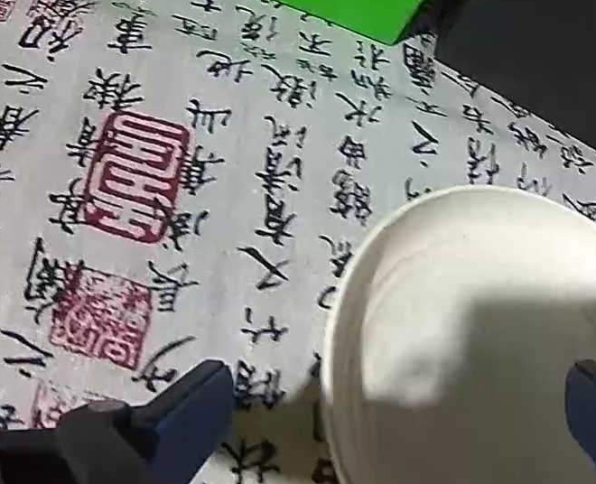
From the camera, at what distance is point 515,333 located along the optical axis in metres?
0.283

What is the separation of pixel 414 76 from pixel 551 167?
0.090 meters

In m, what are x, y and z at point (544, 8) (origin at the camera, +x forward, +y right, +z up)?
(0.323, 0.127, 0.123)

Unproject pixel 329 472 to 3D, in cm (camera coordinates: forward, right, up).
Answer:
(22.3, 0.9, -7.9)

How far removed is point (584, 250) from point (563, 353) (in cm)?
5.0

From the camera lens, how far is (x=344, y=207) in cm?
28.7

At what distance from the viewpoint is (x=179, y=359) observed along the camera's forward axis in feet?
0.741

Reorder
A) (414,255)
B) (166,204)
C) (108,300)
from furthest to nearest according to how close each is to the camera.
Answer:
1. (414,255)
2. (166,204)
3. (108,300)

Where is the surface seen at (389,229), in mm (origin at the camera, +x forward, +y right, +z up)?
(259, 35, 5)

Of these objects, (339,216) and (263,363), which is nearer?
(263,363)

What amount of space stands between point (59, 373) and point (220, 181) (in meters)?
0.103

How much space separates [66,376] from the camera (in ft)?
0.683

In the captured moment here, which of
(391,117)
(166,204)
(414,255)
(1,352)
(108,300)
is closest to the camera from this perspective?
(1,352)

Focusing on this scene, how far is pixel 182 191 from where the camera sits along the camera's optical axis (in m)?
0.261

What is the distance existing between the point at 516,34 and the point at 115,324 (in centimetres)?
25.6

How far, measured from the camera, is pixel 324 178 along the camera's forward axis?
0.953 ft

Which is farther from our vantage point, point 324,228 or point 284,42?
point 284,42

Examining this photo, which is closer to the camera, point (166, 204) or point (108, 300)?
point (108, 300)

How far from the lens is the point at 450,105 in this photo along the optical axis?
1.145ft

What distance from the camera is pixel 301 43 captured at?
0.332 m

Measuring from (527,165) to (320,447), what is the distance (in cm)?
19.7

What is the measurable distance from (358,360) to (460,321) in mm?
57

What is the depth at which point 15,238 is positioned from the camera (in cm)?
22.5
